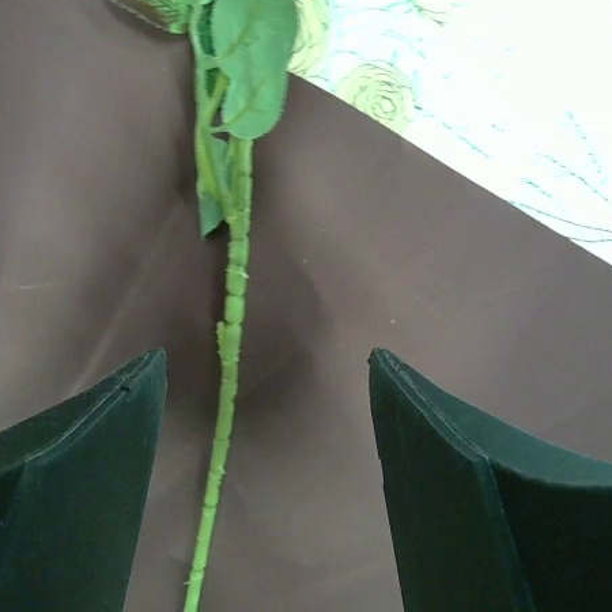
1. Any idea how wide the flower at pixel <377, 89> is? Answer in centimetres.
About 2.5 cm, judging by the image.
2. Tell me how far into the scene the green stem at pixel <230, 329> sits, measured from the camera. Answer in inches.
That's 6.9 in.
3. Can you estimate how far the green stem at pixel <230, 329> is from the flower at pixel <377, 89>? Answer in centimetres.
Approximately 9.3 cm.
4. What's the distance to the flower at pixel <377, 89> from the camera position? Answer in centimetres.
I'd estimate 17.7 cm.
